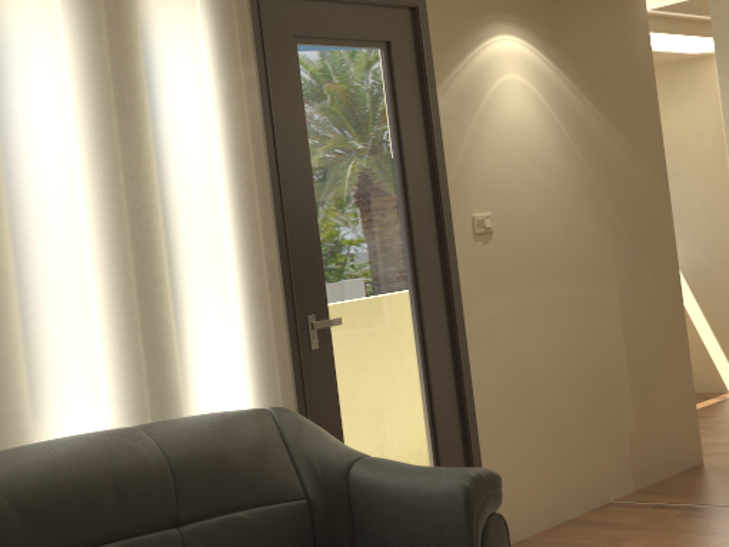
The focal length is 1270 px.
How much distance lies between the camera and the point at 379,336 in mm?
5231

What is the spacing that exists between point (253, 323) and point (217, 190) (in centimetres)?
50

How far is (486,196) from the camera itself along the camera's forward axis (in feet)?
18.7

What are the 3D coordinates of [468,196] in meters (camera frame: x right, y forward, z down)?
(0.46, 5.60, -0.34)

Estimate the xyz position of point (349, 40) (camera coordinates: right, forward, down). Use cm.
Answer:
(-6, 521, -96)

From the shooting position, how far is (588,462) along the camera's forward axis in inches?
239

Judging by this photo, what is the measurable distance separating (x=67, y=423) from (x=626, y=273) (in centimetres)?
326

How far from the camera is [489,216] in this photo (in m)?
5.68

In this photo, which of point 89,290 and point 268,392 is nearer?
point 89,290

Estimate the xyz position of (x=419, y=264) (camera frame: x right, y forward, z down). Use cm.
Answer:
(23, 538, -4)

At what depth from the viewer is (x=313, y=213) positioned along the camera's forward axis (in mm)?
4983

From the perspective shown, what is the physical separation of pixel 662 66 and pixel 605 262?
3532 mm

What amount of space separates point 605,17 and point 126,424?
349cm

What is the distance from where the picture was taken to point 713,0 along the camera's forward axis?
5.45 metres

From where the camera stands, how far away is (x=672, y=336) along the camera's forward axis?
6.69m

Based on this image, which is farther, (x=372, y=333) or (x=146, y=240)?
(x=372, y=333)

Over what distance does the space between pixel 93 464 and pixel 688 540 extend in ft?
8.69

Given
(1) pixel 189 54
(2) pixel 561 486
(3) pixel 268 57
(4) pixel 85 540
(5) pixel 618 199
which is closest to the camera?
(4) pixel 85 540

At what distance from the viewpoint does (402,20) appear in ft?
17.8

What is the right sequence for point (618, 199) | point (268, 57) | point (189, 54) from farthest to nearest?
point (618, 199) → point (268, 57) → point (189, 54)

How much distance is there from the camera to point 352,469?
14.1 feet

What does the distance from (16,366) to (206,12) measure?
1451 millimetres

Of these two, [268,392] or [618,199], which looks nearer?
[268,392]
